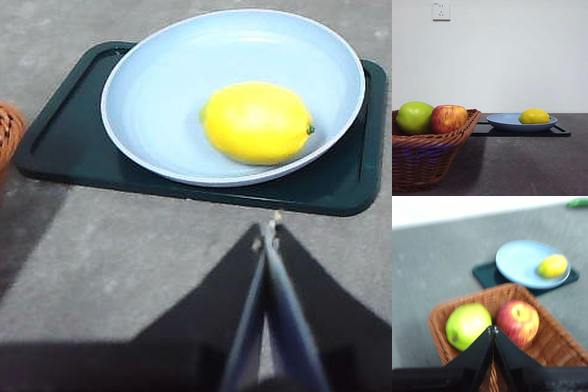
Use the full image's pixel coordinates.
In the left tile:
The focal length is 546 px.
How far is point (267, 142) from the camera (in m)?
0.349
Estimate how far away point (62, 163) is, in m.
0.396
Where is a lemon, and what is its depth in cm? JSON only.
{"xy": [257, 123], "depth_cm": 34.8}
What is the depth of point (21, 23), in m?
0.548
